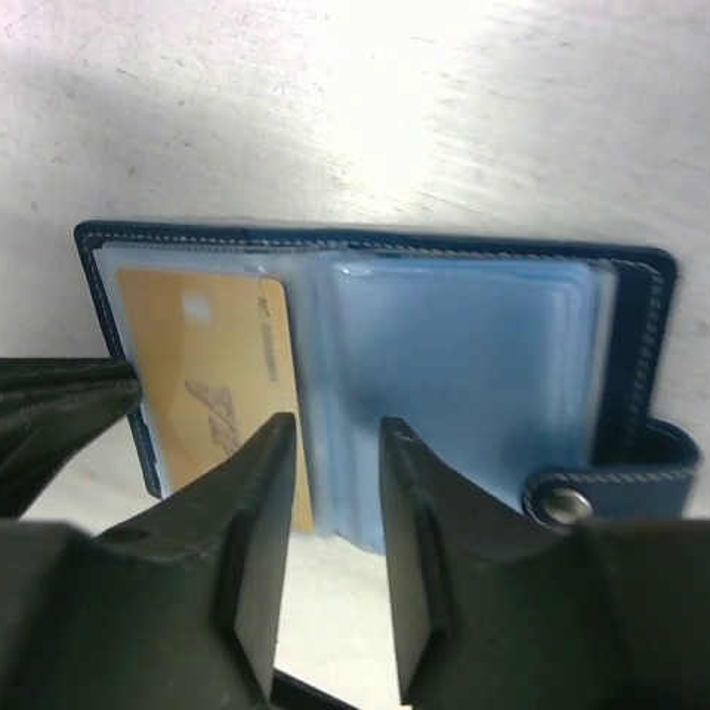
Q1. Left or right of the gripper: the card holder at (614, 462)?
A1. My answer: right.

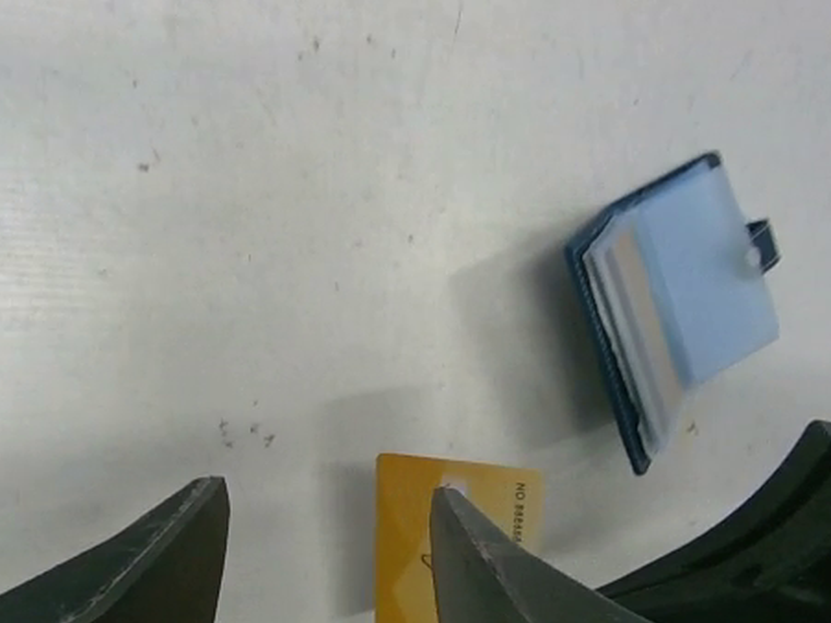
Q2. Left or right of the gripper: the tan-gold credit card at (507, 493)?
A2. My answer: right.

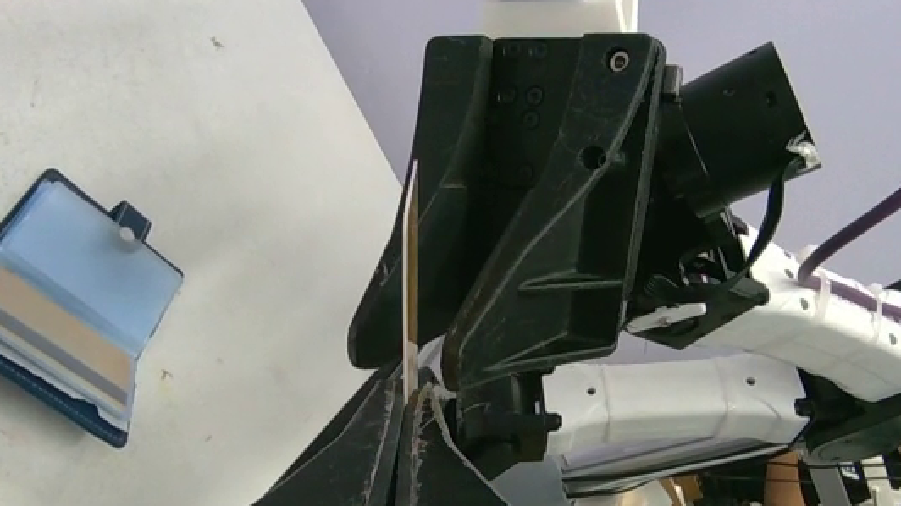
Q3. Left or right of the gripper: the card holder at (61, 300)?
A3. My answer: left.

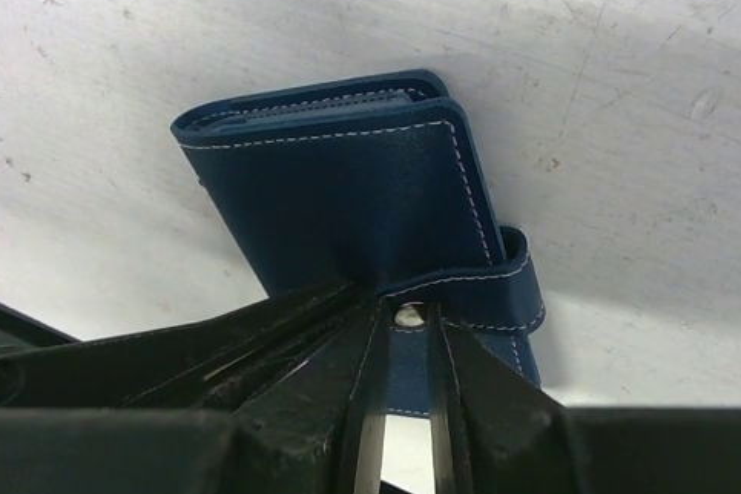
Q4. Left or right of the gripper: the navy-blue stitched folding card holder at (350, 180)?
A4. My answer: left.

